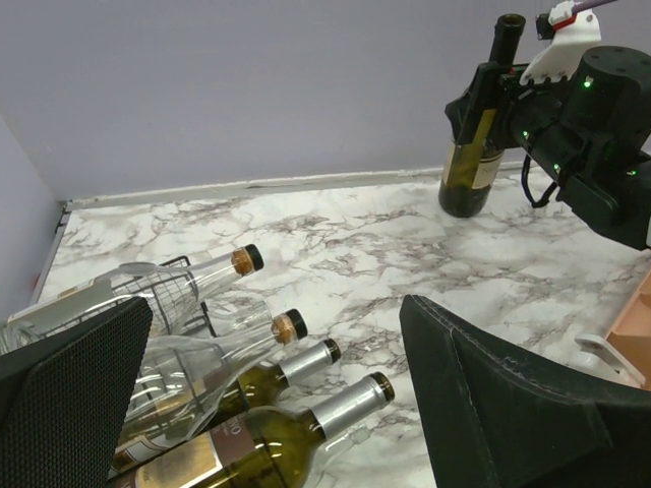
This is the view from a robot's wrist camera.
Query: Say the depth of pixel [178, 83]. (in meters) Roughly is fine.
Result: 0.63 m
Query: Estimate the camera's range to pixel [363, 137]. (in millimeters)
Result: 743 mm
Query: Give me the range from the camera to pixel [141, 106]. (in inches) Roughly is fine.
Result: 26 in
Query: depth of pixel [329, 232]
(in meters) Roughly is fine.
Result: 0.69 m
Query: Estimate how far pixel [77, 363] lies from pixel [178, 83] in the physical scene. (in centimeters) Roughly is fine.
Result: 62 cm
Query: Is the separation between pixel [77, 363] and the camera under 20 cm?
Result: yes
